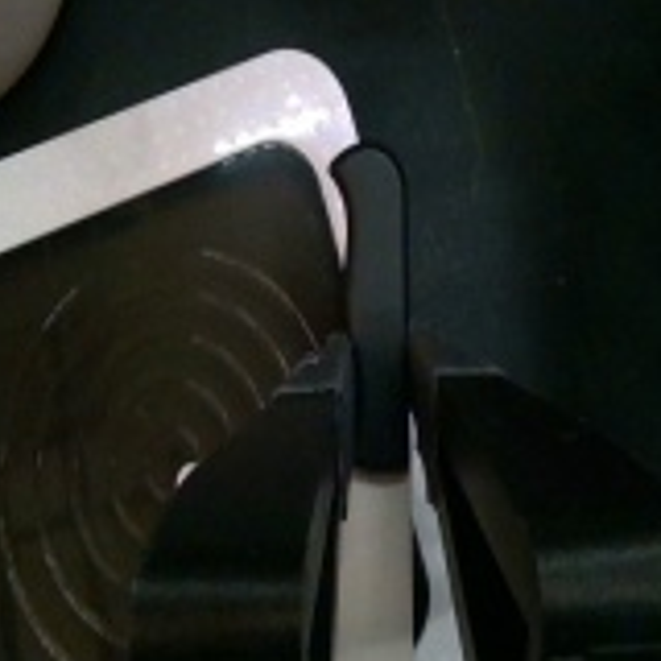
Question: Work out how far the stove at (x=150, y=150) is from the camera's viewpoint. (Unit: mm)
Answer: I'd estimate 194 millimeters.

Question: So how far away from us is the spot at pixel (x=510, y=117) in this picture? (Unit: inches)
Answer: Somewhere near 8.6 inches.

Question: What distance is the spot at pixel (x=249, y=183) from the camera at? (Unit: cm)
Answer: Estimated at 19.5 centimeters.

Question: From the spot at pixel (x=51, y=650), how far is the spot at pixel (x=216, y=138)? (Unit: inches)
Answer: About 4.6 inches apart.

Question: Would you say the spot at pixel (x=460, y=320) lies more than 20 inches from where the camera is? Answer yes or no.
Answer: no

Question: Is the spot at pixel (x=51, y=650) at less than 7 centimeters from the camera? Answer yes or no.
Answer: no

